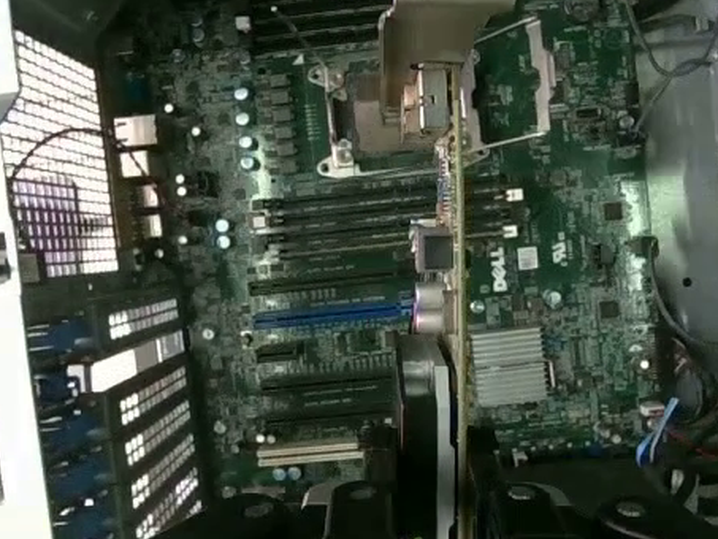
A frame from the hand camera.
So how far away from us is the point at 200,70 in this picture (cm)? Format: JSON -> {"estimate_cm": 38.7}
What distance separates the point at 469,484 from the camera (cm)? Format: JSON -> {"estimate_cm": 13.0}
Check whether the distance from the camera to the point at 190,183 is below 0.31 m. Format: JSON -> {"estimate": false}
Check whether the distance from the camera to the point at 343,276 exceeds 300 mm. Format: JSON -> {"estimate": true}
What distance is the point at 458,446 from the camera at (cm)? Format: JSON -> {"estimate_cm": 13.4}
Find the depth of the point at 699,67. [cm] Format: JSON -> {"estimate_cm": 37.3}
